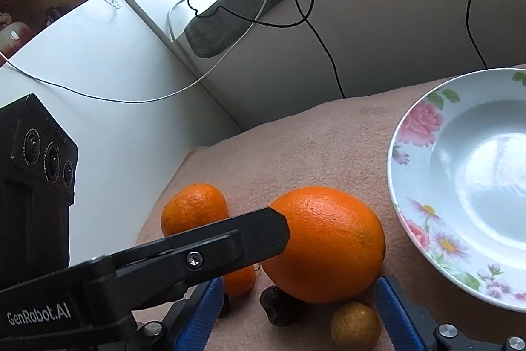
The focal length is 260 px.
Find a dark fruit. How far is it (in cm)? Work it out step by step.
Location: (278, 306)
Endpoints: (259, 297), (300, 320)
Span in pixels = sqrt((300 - 259)^2 + (320 - 297)^2) = 47 px
True span: about 2.9 cm
Depth = focal length * true span / span in pixels = 260 * 2.9 / 47 = 16.0 cm
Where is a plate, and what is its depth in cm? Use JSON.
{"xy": [418, 128], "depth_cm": 15.9}
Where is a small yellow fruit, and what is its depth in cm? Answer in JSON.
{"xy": [354, 327], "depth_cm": 11.6}
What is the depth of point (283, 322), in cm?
15.1
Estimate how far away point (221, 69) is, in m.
0.436
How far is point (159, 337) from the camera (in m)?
0.065
